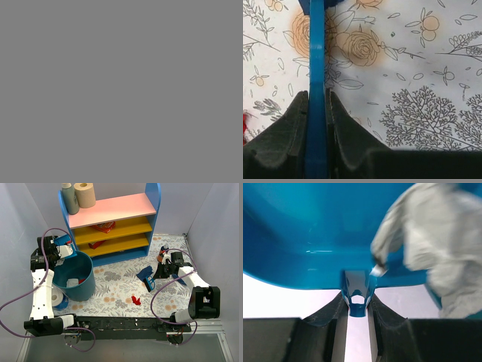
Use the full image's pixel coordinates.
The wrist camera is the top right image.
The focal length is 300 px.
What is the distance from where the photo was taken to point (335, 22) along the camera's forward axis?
216 mm

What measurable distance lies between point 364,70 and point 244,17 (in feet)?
0.389

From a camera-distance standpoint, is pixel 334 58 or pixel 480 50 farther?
pixel 334 58

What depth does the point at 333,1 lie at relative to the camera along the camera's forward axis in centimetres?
20.7

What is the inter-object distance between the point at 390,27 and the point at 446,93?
5.8cm

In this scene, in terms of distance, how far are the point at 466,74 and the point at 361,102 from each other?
0.257 ft

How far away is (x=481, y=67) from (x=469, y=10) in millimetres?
36

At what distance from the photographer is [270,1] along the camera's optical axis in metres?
0.229

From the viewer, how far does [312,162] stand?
107mm

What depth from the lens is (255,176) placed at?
0.104 ft

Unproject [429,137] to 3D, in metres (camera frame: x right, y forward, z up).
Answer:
(0.047, 0.224, -0.034)

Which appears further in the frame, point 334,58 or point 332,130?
point 334,58

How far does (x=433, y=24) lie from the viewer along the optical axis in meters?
0.193

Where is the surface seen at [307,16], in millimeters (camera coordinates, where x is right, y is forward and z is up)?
(-43, 223, 57)

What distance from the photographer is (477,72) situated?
0.195 meters

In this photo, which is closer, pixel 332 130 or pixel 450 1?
pixel 332 130

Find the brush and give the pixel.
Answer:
(317, 41)

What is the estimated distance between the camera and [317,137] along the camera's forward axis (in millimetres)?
112
